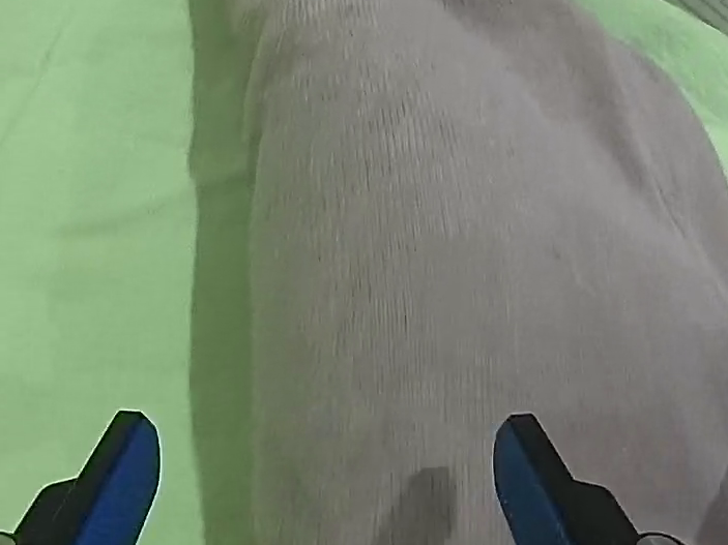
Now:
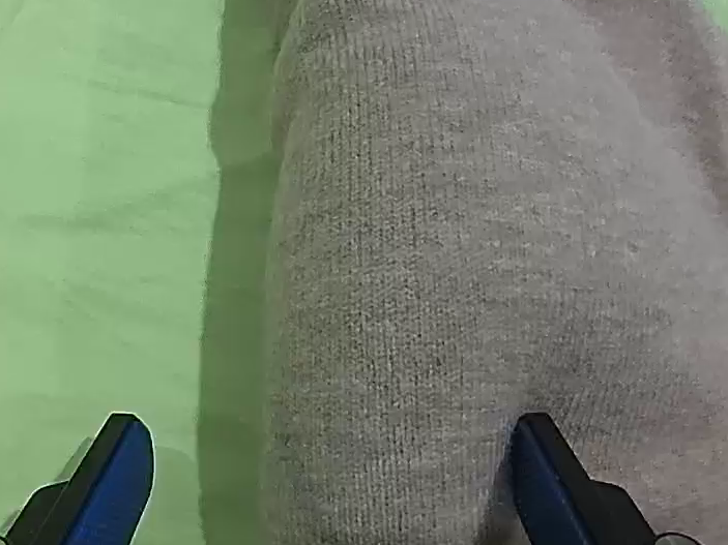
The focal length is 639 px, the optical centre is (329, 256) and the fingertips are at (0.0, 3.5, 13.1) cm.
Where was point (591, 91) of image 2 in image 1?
[496, 102]
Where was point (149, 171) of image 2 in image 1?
[141, 201]
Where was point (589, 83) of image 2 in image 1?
[494, 95]
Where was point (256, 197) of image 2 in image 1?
[232, 214]
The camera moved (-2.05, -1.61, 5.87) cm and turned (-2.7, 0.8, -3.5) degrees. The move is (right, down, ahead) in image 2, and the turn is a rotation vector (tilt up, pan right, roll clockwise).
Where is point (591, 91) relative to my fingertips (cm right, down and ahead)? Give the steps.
Same point in image 1: (496, 102)
Lens distortion: too large to triangulate
Estimated depth ≈ 14.3 cm
Right of the camera ≈ 6.4 cm
Down from the camera ≈ -4.0 cm
Offset = (right, down, depth) − fingertips = (6.4, -4.0, 14.3) − (0.0, 3.5, 13.1) = (6.4, -7.5, 1.2) cm
Between the fingers? no
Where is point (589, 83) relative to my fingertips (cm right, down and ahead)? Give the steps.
Same point in image 1: (494, 95)
Lens distortion: too large to triangulate
Estimated depth ≈ 14.4 cm
Right of the camera ≈ 6.4 cm
Down from the camera ≈ -4.3 cm
Offset = (right, down, depth) − fingertips = (6.4, -4.3, 14.4) − (0.0, 3.5, 13.1) = (6.4, -7.8, 1.3) cm
Between the fingers? no
